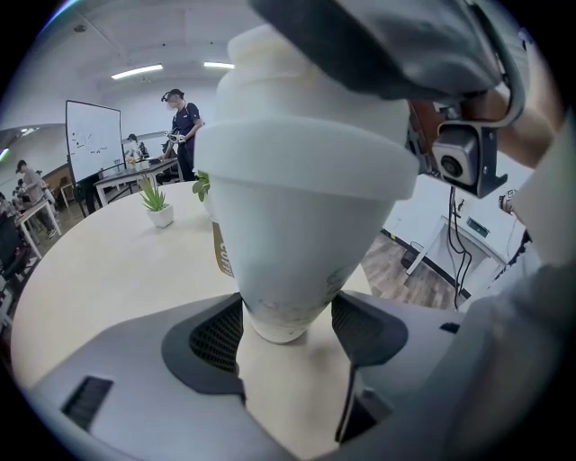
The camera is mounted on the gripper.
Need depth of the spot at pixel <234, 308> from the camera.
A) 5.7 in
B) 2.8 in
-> B
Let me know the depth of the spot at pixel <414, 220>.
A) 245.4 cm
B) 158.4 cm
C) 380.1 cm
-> B
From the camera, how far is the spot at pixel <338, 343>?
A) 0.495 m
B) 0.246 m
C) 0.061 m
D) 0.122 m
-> D
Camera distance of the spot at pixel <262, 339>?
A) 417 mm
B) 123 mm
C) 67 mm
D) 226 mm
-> B
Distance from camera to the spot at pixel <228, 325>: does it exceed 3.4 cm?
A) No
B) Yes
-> B
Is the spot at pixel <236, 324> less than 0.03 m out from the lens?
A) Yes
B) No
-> B
